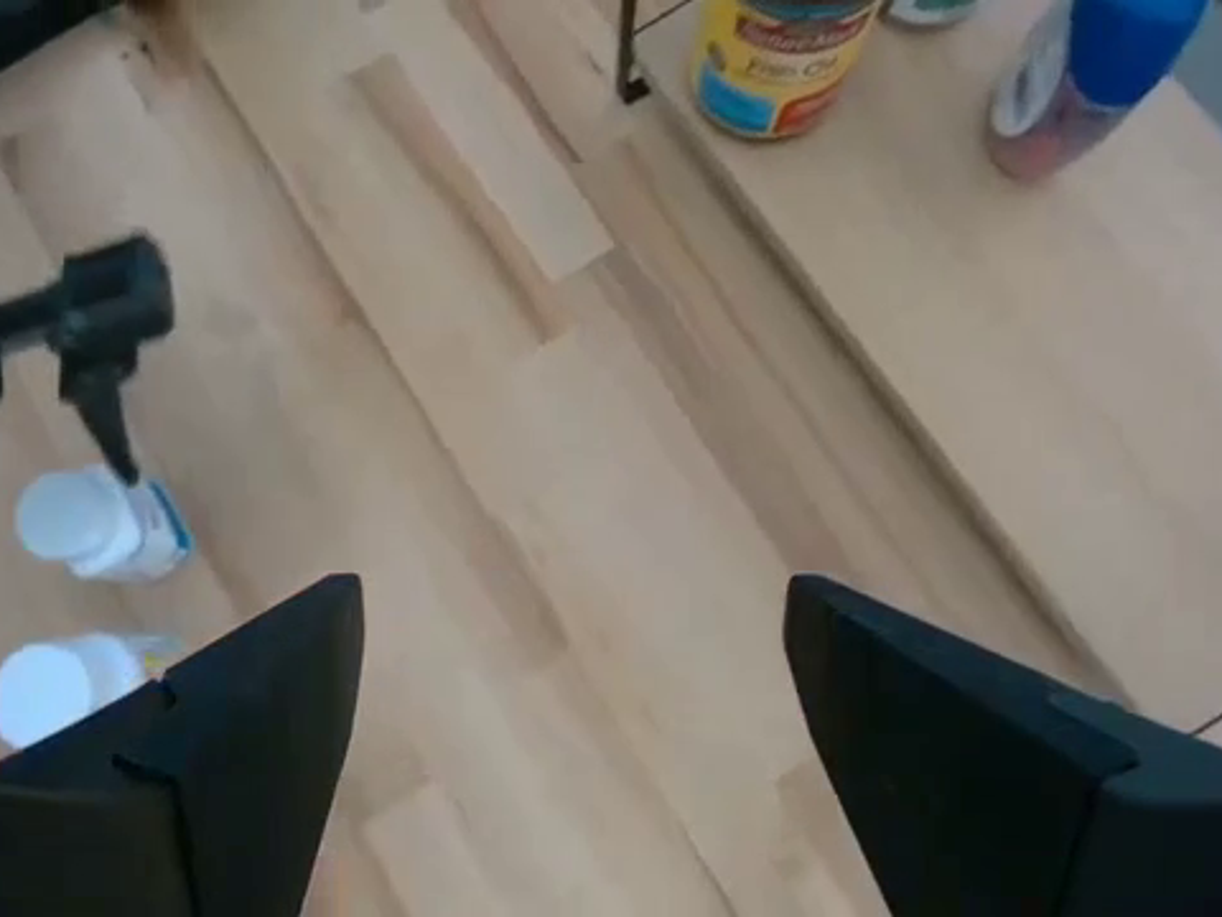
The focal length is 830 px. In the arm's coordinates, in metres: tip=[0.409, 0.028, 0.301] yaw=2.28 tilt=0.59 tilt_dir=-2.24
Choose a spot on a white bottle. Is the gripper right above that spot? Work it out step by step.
White bottle: at (95, 523)
Going straight down, the gripper lands at: (609, 633)
Gap right in the image: about -0.220 m
Gap up in the image: about 0.046 m
Image right, in the arm's axes = (cos(yaw), sin(yaw)) = (cos(2.28), sin(2.28)) = (-0.651, 0.759)
Image up, in the arm's axes = (-sin(yaw), cos(yaw)) = (-0.759, -0.651)
Move = gap right * image right + gap up * image up = -0.220 * (-0.651, 0.759) + 0.046 * (-0.759, -0.651) = (0.108, -0.197) m
New position = tip + move = (0.409, 0.028) + (0.108, -0.197) = (0.517, -0.169) m
Distance to move = sqrt(0.108^2 + (-0.197)^2) = 0.225 m
Lined up (within 0.02 m)? 0.225 >= 0.02, so no
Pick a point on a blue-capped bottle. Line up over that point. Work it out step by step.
Blue-capped bottle: at (1103, 49)
Going straight down, the gripper lands at: (609, 633)
Gap right in the image: about 0.193 m
Gap up in the image: about 0.216 m
Image right, in the arm's axes = (cos(yaw), sin(yaw)) = (cos(2.28), sin(2.28)) = (-0.651, 0.759)
Image up, in the arm's axes = (-sin(yaw), cos(yaw)) = (-0.759, -0.651)
Move = gap right * image right + gap up * image up = 0.193 * (-0.651, 0.759) + 0.216 * (-0.759, -0.651) = (-0.290, 0.006) m
New position = tip + move = (0.409, 0.028) + (-0.290, 0.006) = (0.119, 0.034) m
Distance to move = sqrt((-0.290)^2 + 0.006^2) = 0.290 m
Already lined up (within 0.02 m)? 0.290 >= 0.02, so no
